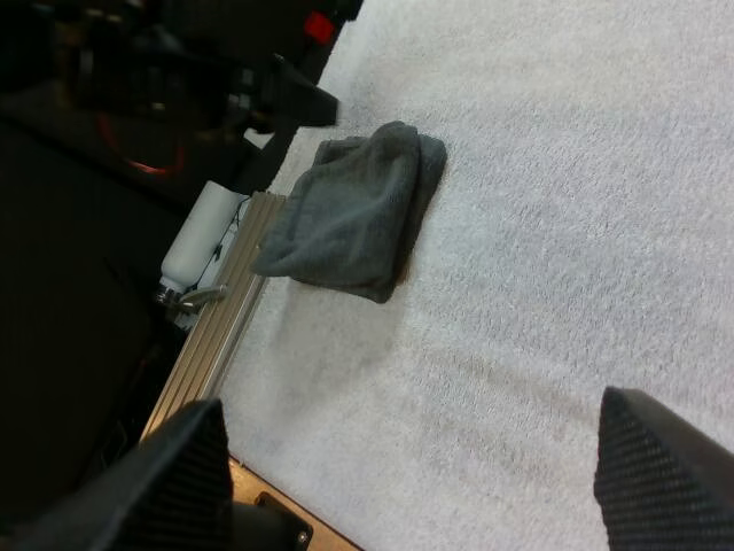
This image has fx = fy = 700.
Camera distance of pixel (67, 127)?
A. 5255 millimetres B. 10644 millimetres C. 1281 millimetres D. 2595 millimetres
C
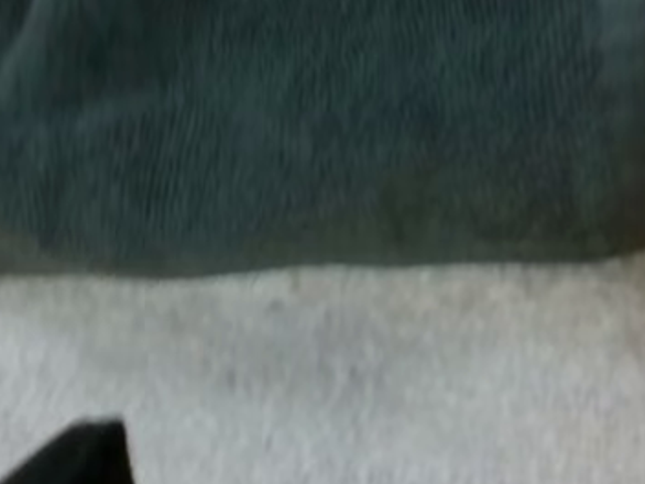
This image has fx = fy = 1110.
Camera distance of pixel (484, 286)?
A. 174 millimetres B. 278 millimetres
B
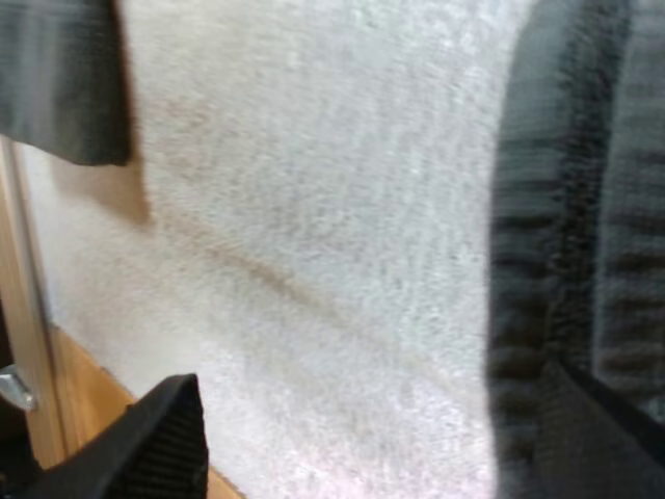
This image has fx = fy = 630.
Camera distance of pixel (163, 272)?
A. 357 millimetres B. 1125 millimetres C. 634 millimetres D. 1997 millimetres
A
